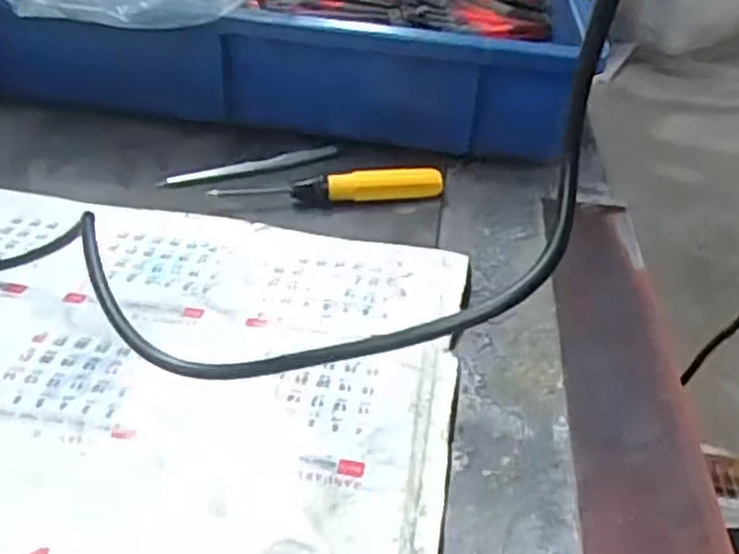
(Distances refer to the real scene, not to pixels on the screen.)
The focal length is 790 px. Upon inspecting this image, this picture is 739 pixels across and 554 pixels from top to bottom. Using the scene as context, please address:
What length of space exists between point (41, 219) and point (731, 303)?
1453 mm

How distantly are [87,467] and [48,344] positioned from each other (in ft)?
0.228

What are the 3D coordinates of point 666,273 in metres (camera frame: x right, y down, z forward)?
(0.598, -0.007, 1.580)

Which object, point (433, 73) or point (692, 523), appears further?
point (433, 73)

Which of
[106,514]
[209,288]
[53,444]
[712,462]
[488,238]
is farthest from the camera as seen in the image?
[712,462]

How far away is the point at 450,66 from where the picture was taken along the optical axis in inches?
17.19

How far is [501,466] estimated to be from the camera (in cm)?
28.2

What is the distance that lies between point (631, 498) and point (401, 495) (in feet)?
0.261

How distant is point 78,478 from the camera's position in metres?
0.265

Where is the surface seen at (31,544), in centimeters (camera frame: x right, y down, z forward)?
(-10.4, 8.2, 24.1)

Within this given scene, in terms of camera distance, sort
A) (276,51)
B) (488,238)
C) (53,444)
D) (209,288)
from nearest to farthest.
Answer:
(53,444) → (209,288) → (488,238) → (276,51)

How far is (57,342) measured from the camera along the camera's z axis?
1.047 ft

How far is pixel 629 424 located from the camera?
299 millimetres

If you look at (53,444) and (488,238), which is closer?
(53,444)

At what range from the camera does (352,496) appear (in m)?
0.265

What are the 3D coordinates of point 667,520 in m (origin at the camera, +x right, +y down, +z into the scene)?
(0.100, 0.082, 0.263)

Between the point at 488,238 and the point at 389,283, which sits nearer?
the point at 389,283

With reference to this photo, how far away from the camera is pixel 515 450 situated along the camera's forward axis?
288 mm

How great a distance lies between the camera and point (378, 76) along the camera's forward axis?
0.459m

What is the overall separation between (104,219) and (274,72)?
0.140 meters

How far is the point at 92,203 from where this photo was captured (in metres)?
0.416

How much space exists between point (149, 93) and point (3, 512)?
1.010 ft

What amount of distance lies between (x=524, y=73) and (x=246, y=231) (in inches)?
7.02
